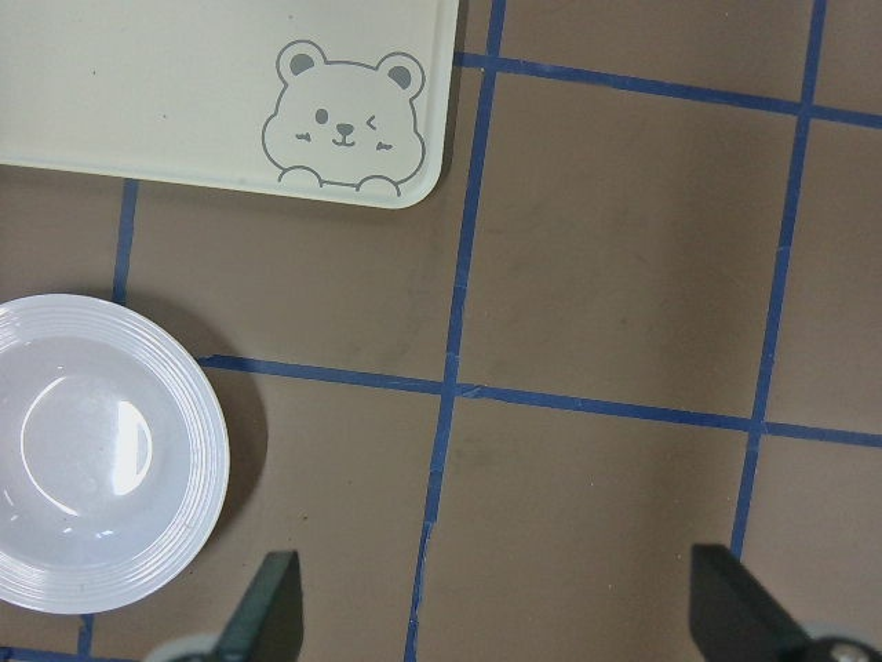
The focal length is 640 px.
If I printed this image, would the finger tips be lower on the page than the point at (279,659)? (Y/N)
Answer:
N
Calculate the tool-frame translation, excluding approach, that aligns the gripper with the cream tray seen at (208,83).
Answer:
left by 7.1 inches; up by 8.2 inches
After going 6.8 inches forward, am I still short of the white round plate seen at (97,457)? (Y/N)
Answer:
Y
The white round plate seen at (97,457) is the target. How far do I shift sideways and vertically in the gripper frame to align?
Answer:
left by 10.5 inches; down by 2.5 inches
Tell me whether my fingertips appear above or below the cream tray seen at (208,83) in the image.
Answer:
below
